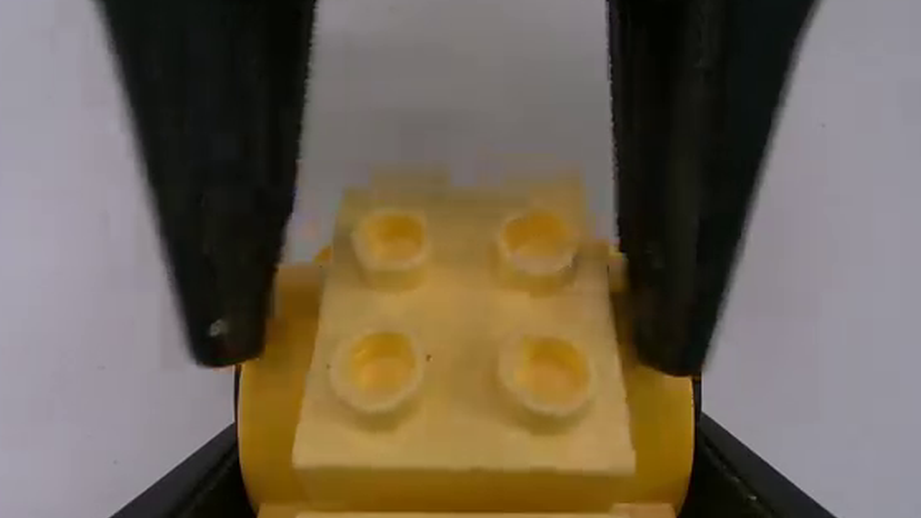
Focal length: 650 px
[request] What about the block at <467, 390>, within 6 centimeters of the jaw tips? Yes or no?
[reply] yes
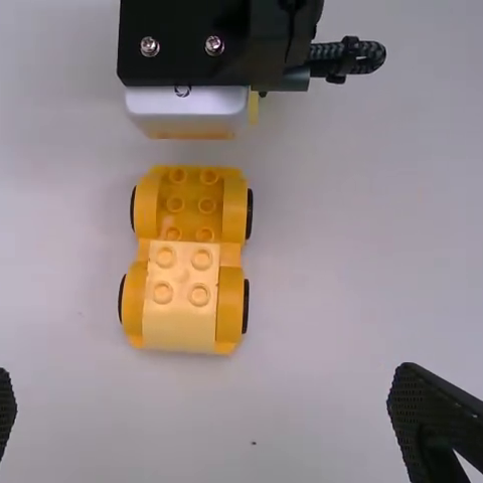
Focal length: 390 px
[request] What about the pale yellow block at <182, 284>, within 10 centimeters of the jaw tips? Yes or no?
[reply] yes
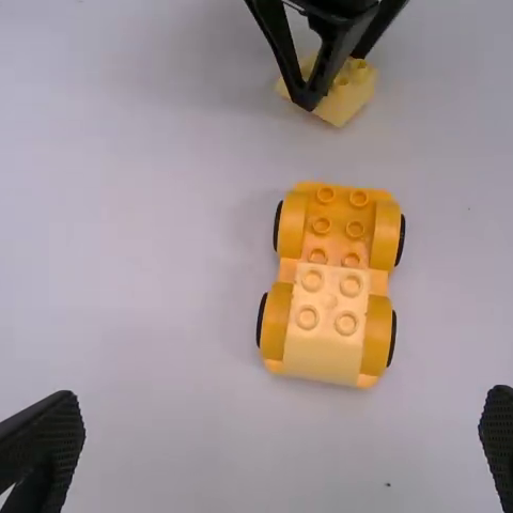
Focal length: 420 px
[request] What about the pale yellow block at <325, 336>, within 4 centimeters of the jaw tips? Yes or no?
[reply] no
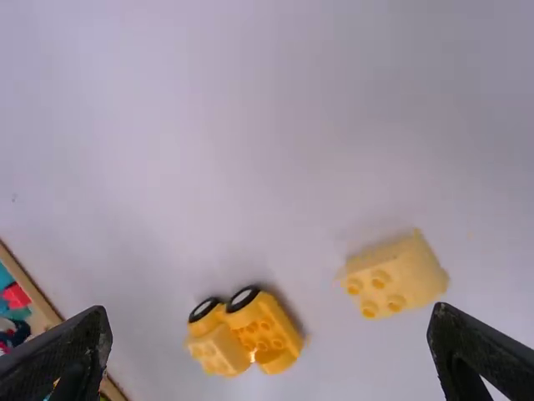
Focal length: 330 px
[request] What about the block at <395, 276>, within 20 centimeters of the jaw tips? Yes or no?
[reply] yes
